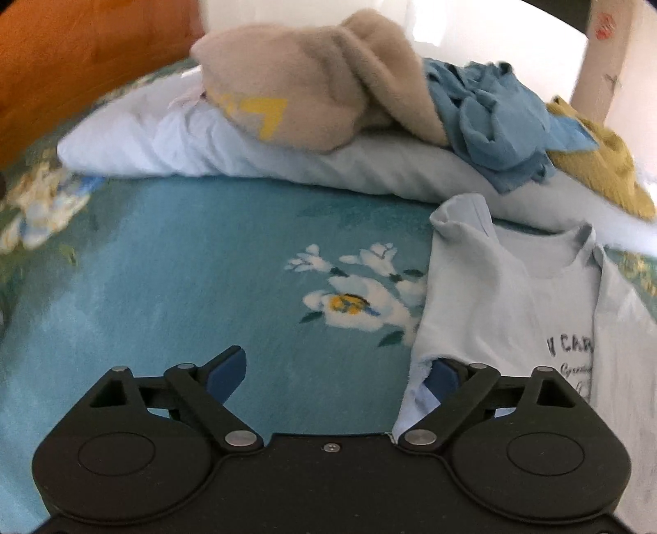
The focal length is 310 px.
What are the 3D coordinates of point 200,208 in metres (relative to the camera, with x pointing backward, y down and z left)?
(-0.267, -0.063, 0.127)

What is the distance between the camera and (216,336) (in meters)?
0.18

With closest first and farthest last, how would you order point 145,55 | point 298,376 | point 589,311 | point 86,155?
point 298,376, point 589,311, point 86,155, point 145,55

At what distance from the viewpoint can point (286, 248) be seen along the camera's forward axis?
0.794 feet

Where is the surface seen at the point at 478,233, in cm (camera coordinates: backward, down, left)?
(-22.8, -3.3, -11.7)

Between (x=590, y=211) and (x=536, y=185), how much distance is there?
0.323 ft

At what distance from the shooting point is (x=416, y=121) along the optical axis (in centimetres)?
26.8

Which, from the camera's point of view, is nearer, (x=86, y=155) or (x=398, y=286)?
(x=398, y=286)

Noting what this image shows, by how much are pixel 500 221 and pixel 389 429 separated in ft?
0.82

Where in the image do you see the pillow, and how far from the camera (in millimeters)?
(196,143), 269 millimeters

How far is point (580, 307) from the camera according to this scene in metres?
0.21

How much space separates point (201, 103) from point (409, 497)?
0.38m

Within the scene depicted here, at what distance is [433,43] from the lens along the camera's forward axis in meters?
1.15

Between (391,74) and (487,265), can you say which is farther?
(391,74)

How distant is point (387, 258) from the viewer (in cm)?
24.4

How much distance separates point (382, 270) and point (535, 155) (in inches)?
8.97

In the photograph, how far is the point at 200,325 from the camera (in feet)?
0.61

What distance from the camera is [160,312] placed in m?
0.19
